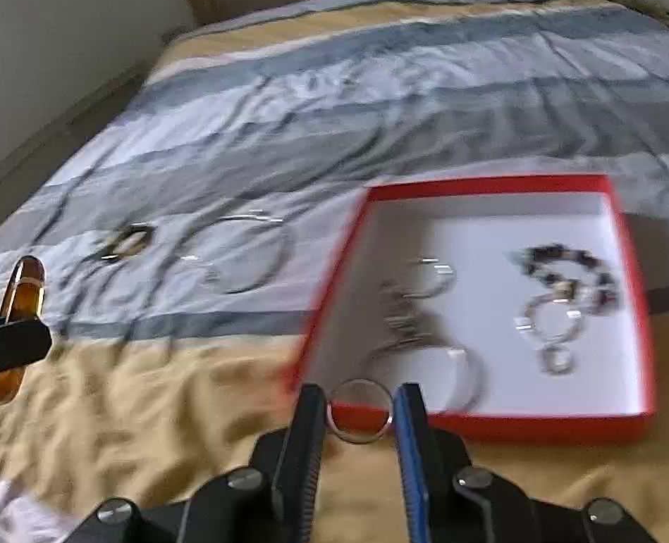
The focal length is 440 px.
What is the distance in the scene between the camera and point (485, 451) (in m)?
0.207

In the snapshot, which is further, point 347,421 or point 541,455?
point 347,421

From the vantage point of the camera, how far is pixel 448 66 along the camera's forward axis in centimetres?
69.5

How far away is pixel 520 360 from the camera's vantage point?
245 mm

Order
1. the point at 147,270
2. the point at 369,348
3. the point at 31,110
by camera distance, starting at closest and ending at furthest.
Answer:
the point at 369,348, the point at 147,270, the point at 31,110

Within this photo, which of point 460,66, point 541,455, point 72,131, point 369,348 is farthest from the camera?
point 72,131

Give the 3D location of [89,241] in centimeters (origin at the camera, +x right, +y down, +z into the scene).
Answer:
(-35.5, -4.6, 55.5)

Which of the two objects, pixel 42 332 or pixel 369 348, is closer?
pixel 42 332

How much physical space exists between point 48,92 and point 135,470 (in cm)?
186.6

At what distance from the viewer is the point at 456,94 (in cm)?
57.1

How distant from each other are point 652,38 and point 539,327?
2.766 feet

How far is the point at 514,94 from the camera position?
52.5 centimetres

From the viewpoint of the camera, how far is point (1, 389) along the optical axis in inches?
5.44

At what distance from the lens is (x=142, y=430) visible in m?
0.270

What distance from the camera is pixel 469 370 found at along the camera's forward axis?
9.95 inches

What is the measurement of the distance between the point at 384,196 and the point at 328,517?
0.258 m

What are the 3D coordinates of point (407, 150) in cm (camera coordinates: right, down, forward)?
(8.1, -13.8, 47.3)

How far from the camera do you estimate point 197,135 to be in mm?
765

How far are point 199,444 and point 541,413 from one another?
21.2 centimetres

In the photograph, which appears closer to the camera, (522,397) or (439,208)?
(522,397)

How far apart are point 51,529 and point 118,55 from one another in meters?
2.235

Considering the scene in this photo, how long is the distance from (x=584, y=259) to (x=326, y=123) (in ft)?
1.454

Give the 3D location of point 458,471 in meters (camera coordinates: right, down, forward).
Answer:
(0.025, 0.041, 0.079)
